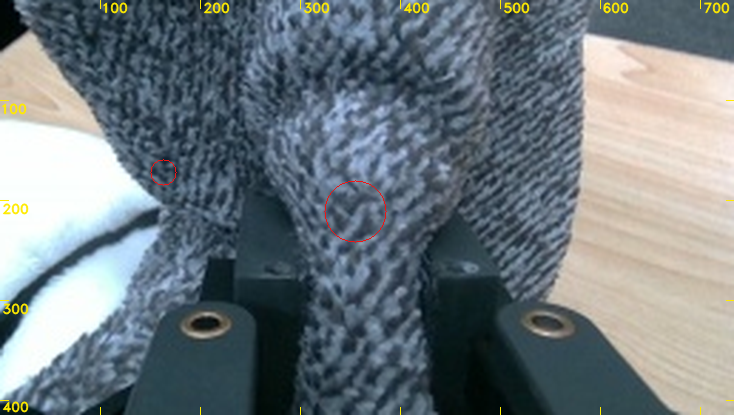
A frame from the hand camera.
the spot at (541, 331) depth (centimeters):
7.6
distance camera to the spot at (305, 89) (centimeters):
8.4
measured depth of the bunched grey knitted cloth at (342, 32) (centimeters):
8.0
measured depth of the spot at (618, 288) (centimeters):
26.9
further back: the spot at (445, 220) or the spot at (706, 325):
spot at (706, 325)
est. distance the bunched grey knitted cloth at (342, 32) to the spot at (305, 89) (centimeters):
0.9
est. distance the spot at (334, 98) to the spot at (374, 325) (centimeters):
3.0
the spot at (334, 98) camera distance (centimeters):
8.2
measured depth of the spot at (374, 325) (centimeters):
7.6
